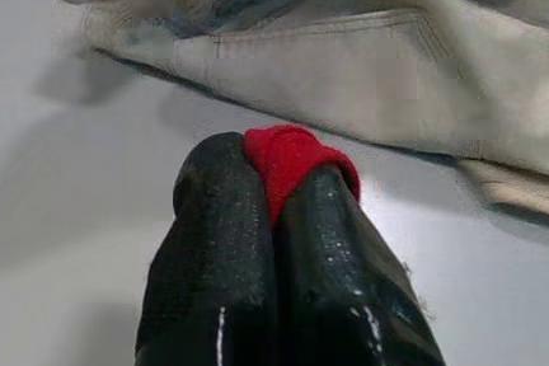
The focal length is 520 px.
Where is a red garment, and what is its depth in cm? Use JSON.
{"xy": [282, 151], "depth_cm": 7.5}
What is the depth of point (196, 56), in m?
0.344
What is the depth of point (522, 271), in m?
0.240
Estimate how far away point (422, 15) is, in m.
0.285
